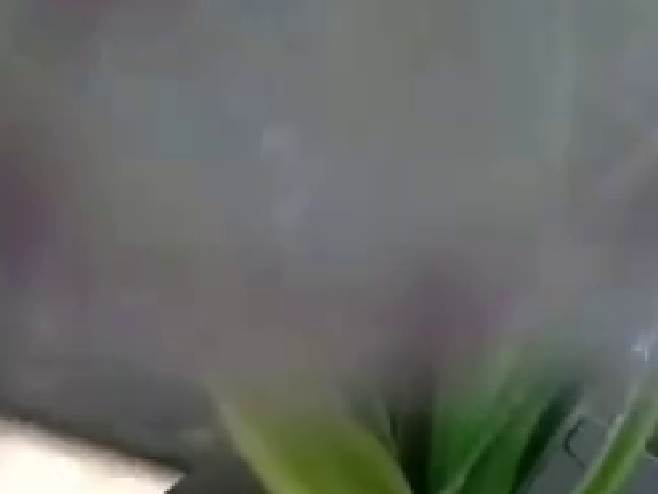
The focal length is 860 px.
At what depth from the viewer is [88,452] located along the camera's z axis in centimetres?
55.7

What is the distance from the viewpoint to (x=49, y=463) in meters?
0.54

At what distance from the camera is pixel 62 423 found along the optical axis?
1.863 feet

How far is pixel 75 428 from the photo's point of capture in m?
0.57

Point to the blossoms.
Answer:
(354, 81)
